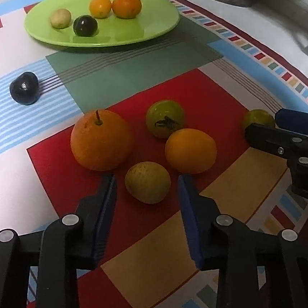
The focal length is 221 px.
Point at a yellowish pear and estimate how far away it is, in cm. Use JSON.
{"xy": [147, 182], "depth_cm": 12.4}
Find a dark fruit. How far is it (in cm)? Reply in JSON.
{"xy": [24, 93], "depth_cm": 16.6}
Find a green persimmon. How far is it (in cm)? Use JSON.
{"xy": [165, 119], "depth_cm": 15.4}
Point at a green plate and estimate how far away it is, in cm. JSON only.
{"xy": [150, 30], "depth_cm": 25.8}
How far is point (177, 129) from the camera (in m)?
0.16
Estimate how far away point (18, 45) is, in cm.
23.9
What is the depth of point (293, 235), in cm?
6.0
